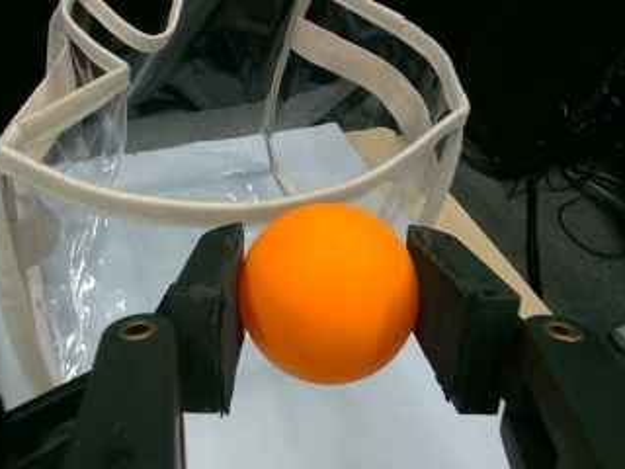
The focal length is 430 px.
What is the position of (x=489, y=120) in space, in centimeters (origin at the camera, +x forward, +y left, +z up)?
(155.6, -63.3, 41.1)

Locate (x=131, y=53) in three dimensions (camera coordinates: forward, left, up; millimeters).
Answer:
(256, 112, 112)

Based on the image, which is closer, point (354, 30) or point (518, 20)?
point (354, 30)

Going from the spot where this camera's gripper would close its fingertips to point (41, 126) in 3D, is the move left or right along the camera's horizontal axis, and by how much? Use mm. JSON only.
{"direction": "left", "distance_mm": 106}

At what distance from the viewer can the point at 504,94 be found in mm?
1467

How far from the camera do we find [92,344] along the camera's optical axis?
0.305m

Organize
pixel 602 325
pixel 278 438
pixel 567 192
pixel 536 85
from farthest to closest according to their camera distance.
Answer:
pixel 567 192, pixel 536 85, pixel 602 325, pixel 278 438

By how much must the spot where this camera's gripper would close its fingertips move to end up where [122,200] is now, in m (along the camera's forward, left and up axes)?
(0.016, 0.062, 0.017)

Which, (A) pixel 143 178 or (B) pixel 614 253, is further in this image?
(B) pixel 614 253

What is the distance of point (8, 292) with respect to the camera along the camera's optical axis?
170mm

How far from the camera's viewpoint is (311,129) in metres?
0.514

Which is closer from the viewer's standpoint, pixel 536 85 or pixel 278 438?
pixel 278 438

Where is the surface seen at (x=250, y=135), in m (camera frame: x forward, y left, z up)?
(0.481, 0.071, 0.112)

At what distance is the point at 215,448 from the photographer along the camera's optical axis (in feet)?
0.924

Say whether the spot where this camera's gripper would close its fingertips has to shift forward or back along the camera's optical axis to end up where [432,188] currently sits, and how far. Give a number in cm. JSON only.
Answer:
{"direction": "forward", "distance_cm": 13.4}

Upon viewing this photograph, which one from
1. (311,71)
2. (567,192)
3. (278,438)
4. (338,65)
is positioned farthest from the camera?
(567,192)

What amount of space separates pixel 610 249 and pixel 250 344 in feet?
5.065

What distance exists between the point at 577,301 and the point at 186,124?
4.247 ft

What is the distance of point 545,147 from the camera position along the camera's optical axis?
157.4cm

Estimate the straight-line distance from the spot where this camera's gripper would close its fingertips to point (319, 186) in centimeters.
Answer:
34.9

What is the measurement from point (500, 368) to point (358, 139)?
0.490m

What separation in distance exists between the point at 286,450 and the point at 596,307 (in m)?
1.324

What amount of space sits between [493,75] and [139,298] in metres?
1.470

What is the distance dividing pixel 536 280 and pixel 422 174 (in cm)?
123.2

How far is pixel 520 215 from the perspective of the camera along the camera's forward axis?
1.487 m

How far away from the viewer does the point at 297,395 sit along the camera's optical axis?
1.034ft

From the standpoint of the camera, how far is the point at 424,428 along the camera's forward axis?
0.320 m
